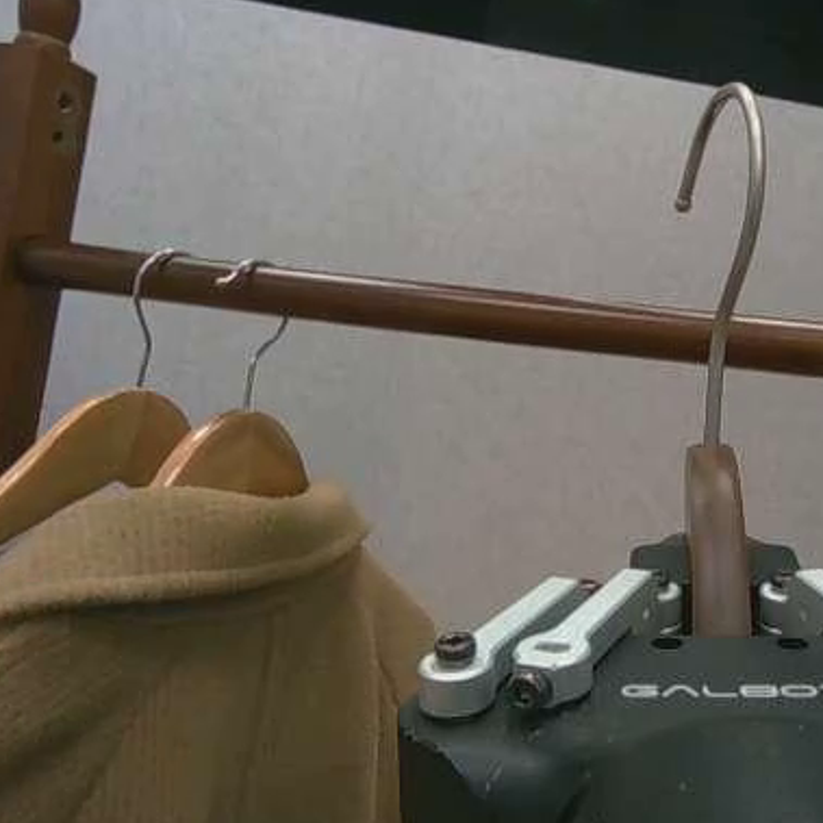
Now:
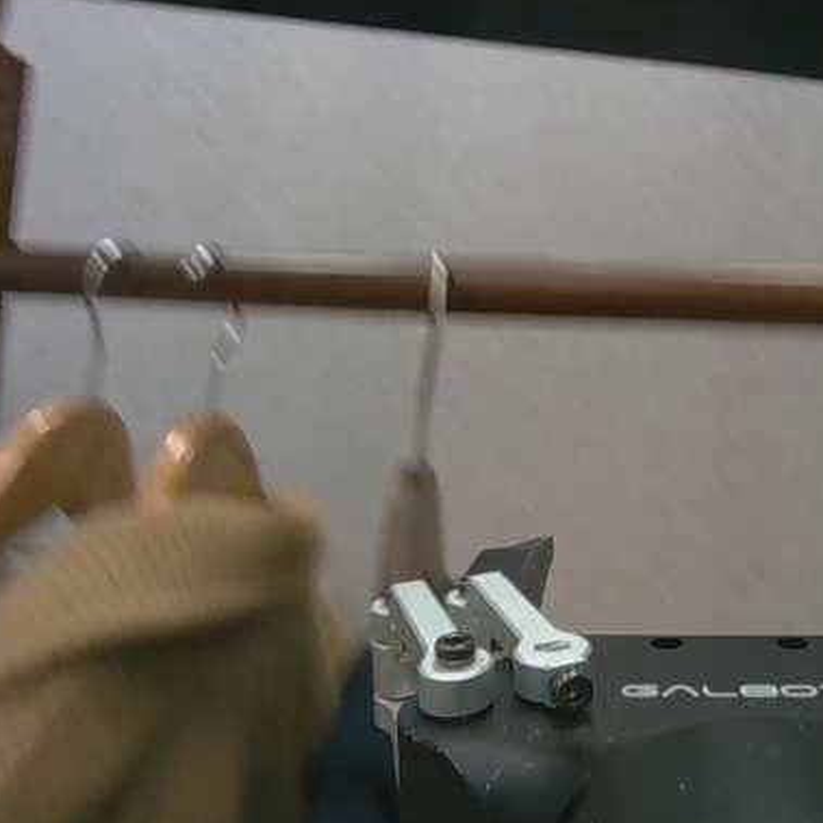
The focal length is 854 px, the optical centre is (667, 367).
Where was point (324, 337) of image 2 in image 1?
[323, 325]
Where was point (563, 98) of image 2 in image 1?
[574, 107]
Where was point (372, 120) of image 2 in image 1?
[385, 115]
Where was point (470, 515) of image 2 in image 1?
[455, 510]
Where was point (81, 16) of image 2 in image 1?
out of view
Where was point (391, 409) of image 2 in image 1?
[385, 400]
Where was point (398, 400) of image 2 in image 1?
[392, 392]
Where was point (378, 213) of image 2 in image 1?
[385, 207]
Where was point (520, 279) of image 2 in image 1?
[532, 313]
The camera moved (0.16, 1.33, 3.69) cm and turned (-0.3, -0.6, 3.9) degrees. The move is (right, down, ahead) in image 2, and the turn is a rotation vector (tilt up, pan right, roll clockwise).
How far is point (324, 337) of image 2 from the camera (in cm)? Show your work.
Same point in image 1: (323, 325)
Lens distortion: small
With the camera's turn undone = (323, 325) rotated by (0.3, 0.6, -3.9) degrees = (331, 344)
Disparity in x = 331 - 324 = 7 px, too small to triangulate
Depth by eye ~ 182.4 cm
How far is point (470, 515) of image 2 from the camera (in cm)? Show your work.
Same point in image 1: (455, 510)
Lens distortion: small
With the camera's turn undone = (455, 510) rotated by (0.3, 0.6, -3.9) degrees = (475, 519)
Disparity in x = 475 - 470 = 5 px, too small to triangulate
Depth by eye ~ 185.8 cm
